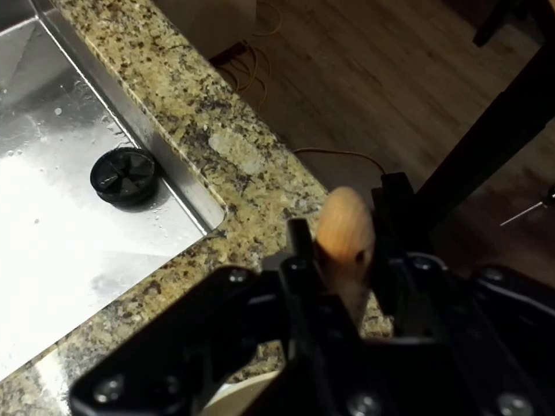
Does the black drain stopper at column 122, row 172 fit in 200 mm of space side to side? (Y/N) Y.
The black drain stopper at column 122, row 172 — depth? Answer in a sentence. The estimated depth of the black drain stopper at column 122, row 172 from the camera is 557 mm.
